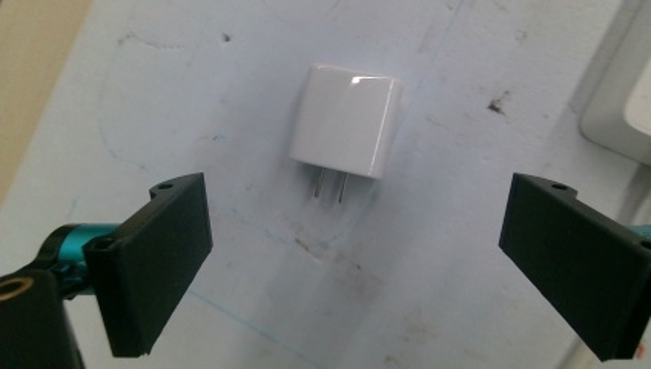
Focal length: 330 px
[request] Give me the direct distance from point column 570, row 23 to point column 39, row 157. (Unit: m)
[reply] about 0.320m
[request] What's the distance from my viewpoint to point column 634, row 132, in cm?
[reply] about 14.0cm
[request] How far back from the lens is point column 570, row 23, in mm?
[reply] about 170mm
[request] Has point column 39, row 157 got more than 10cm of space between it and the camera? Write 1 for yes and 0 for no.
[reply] 1
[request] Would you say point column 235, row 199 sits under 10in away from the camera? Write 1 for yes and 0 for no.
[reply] 1
